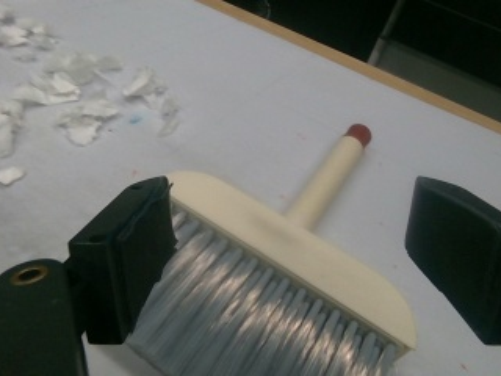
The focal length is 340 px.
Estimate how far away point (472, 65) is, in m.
1.484
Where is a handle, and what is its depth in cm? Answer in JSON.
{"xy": [306, 212], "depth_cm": 23.2}
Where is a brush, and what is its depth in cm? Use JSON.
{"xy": [266, 306], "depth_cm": 15.8}
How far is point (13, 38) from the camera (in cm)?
31.3
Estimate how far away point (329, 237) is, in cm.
22.7
